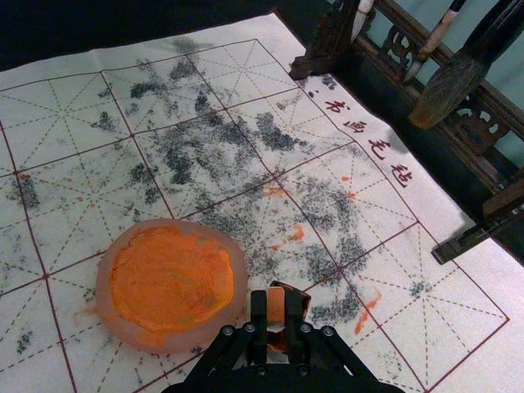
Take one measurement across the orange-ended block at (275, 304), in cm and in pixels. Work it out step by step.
Actual span ≈ 1.7 cm
Endpoints: (275, 286), (275, 324)
Span in the image = 324 - 286 = 38 px
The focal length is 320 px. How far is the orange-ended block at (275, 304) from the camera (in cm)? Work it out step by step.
Distance = focal length * actual span / span in the image = 320 * 1.7 / 38 = 14.3 cm
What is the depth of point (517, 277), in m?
0.275
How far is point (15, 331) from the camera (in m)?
0.207
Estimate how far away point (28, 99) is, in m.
0.307
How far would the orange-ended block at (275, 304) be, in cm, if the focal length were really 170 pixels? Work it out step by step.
Distance = focal length * actual span / span in the image = 170 * 1.7 / 38 = 7.6 cm
